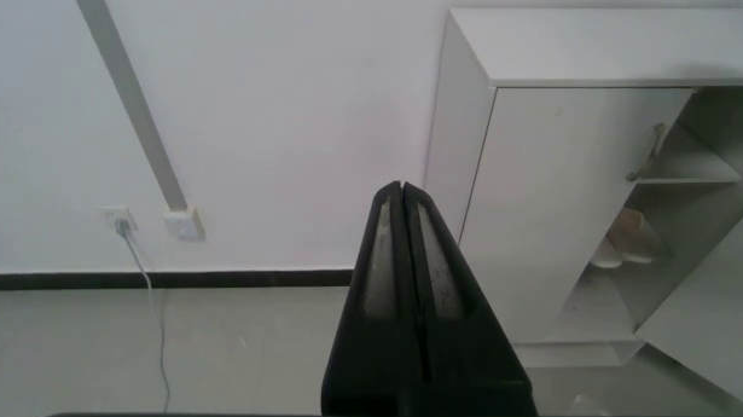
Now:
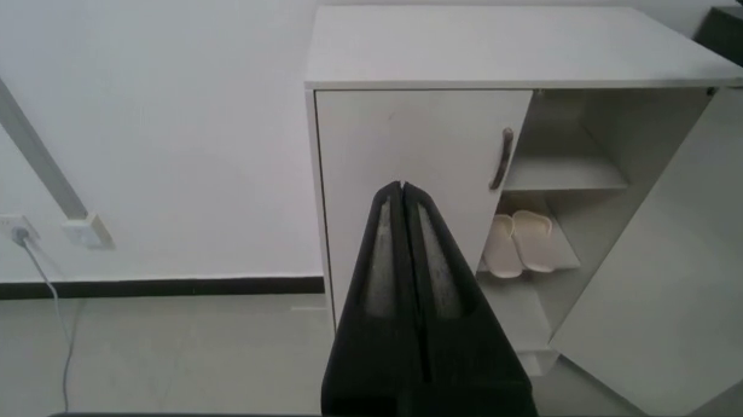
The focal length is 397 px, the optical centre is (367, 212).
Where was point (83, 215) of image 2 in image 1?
[184, 208]
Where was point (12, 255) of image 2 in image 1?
[113, 245]
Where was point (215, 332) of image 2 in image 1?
[299, 322]
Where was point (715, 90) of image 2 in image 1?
out of view
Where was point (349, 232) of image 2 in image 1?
[487, 222]
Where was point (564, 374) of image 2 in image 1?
[644, 364]
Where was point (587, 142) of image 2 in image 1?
[688, 137]
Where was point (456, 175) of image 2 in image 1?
[599, 169]
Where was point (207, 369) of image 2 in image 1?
[296, 356]
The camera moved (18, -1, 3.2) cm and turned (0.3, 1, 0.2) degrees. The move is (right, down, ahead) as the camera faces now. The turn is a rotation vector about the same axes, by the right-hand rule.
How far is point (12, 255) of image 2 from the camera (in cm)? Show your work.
Match in image 1: (113, 245)
Lens distortion: small
Corrected for the turn = (113, 245) rotated by (-0.3, -1, -0.2) degrees = (103, 248)
Shift in x = 103 - 12 = 91 px
Pixels from centre = 103 - 367 = -264 px
Depth = (focal length * move right - pixels from centre * move ahead) / shift = (397 * 18 - (-264) * 3.2) / 91 = (7146 - (-844.8)) / 91 = 7990.8 / 91 = 87.8 cm
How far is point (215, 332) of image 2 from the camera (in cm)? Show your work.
Match in image 1: (299, 322)
Lens distortion: small
Corrected for the turn = (299, 322) rotated by (-0.3, -1, -0.2) degrees = (292, 325)
Shift in x = 292 - 215 = 77 px
Pixels from centre = 292 - 367 = -75 px
Depth = (focal length * move right - pixels from centre * move ahead) / shift = (397 * 18 - (-75) * 3.2) / 77 = (7146 - (-240)) / 77 = 7386 / 77 = 95.9 cm
